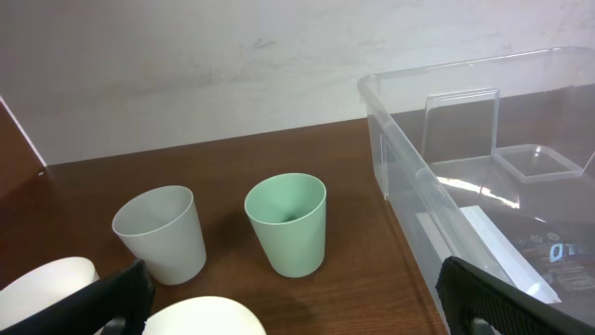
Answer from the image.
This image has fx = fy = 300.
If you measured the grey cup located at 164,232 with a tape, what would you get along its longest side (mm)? Roughly 100mm.
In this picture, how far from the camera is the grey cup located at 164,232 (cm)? It's about 26.9cm away.
